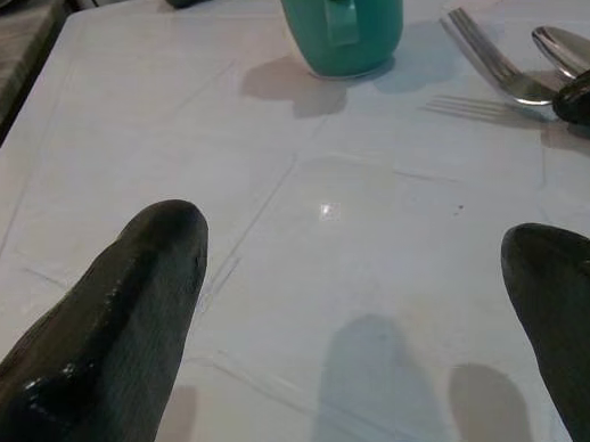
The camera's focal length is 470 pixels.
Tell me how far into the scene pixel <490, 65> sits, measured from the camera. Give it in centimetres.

25.6

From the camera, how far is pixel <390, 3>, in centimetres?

25.2

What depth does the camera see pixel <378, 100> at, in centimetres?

25.6

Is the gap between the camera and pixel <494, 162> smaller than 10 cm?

Nope

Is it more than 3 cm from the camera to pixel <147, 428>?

Yep

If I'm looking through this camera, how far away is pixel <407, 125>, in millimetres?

229

